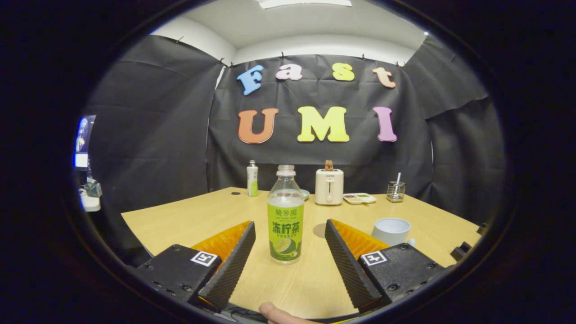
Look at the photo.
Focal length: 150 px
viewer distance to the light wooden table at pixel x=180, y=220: 30 centimeters
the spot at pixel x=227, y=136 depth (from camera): 97 centimeters
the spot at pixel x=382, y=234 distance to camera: 17 centimeters
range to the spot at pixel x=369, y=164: 82 centimeters
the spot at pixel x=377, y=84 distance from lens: 83 centimeters
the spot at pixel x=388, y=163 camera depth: 80 centimeters
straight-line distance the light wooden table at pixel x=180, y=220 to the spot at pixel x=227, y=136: 81 centimeters
